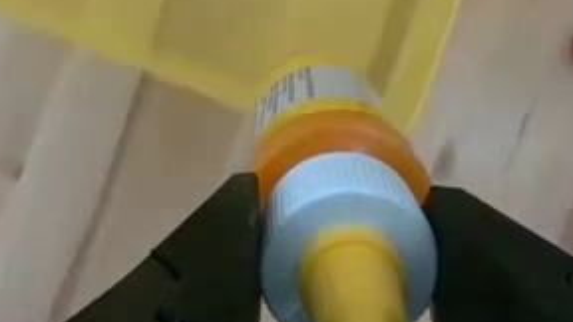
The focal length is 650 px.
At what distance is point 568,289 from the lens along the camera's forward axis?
0.230ft

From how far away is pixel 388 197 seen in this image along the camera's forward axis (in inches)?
3.69

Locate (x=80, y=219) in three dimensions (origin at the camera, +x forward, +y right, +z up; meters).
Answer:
(0.302, -0.095, -0.026)

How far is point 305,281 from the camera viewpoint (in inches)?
3.62

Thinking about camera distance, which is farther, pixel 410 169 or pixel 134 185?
pixel 134 185

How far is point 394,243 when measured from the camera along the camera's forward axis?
0.308 ft

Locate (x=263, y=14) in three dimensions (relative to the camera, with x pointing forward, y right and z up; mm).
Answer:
(292, -10, 68)

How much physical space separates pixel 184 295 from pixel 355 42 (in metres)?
0.238

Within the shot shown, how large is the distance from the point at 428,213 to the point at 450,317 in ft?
0.050

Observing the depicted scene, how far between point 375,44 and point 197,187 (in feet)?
0.342

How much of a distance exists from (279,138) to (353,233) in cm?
2.8

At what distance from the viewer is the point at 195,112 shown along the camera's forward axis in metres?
0.296

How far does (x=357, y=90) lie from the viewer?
13.3cm

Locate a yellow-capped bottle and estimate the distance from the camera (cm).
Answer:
(333,209), 9.4 cm

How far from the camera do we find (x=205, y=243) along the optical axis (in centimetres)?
8.0

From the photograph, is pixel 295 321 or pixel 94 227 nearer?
pixel 295 321

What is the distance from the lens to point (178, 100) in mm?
296
